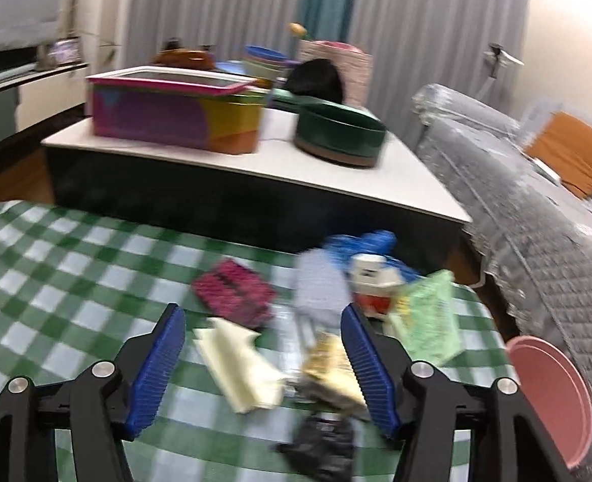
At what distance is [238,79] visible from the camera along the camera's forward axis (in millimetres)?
382

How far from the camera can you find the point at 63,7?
100.9 cm

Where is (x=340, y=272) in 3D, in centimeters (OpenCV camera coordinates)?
(4.8, 3.4, 32.8)

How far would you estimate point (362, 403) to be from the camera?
0.22 m

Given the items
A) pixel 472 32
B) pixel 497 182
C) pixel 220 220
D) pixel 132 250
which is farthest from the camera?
pixel 472 32

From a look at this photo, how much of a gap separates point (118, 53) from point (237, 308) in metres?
1.84

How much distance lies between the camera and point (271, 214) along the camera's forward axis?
1.186 feet

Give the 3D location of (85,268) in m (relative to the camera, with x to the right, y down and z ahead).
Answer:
(-0.229, 0.032, 0.284)

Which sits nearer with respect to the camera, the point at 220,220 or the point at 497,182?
the point at 220,220

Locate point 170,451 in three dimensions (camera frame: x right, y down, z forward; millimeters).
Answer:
(-85, 151, 171)

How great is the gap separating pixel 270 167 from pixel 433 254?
0.24 meters

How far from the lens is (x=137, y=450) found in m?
0.16

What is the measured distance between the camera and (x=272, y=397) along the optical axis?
20.0cm

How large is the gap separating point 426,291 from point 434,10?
2.24m

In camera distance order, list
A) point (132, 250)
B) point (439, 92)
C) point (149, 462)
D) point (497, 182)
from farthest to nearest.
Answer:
point (439, 92) → point (497, 182) → point (132, 250) → point (149, 462)

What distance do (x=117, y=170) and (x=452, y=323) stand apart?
0.44 meters

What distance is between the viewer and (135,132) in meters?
0.34

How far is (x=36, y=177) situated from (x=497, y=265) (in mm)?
1778

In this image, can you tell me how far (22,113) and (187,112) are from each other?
126.0 cm

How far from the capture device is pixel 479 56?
1.73 metres

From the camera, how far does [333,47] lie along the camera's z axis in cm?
73.0

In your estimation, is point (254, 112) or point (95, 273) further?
point (254, 112)
